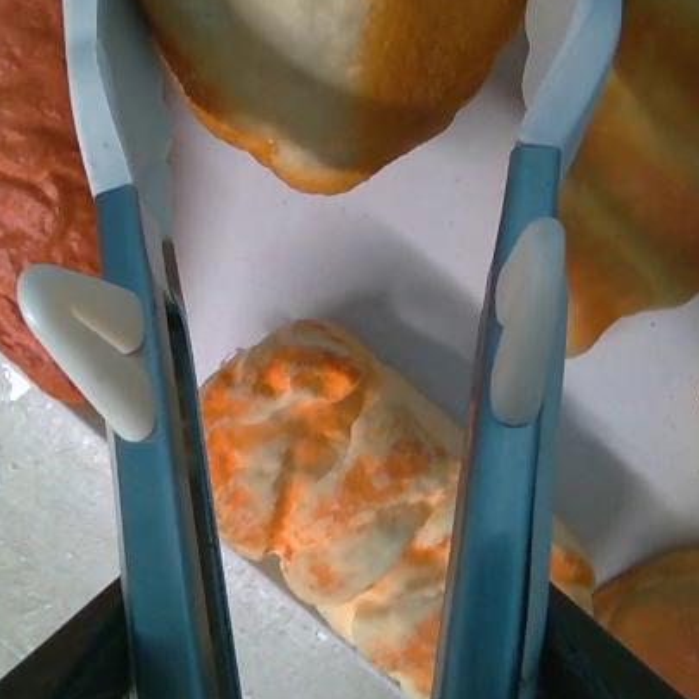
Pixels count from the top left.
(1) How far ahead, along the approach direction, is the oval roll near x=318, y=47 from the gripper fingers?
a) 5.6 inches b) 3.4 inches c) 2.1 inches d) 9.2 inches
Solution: c
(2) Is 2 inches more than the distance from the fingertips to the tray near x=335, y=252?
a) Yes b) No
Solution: b
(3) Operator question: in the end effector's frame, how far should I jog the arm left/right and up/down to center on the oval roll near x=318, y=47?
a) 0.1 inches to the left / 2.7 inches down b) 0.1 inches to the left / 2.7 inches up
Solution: b
